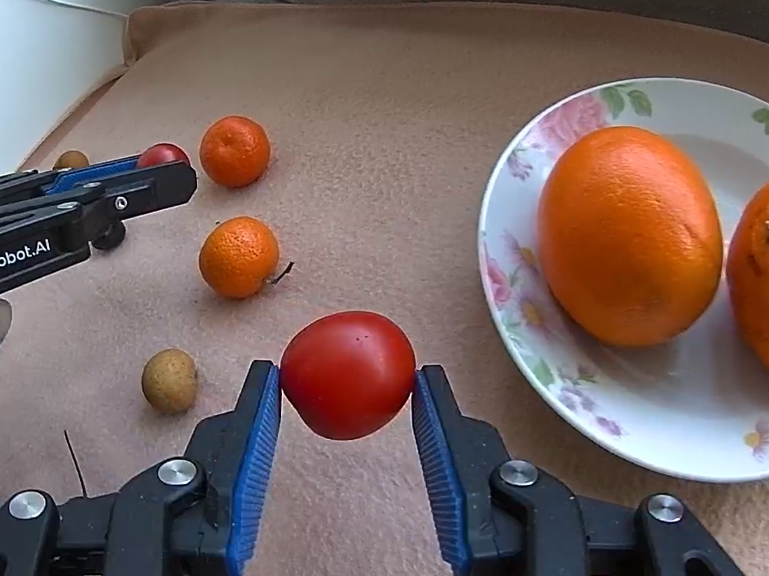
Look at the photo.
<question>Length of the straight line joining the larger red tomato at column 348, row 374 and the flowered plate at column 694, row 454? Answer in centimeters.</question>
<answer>Roughly 10.5 cm</answer>
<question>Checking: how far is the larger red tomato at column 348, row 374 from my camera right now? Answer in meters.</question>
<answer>Roughly 0.111 m</answer>
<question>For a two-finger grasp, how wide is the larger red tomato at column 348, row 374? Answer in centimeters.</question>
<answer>Roughly 3.2 cm</answer>
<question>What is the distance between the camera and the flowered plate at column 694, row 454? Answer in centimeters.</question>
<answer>Roughly 11.0 cm</answer>
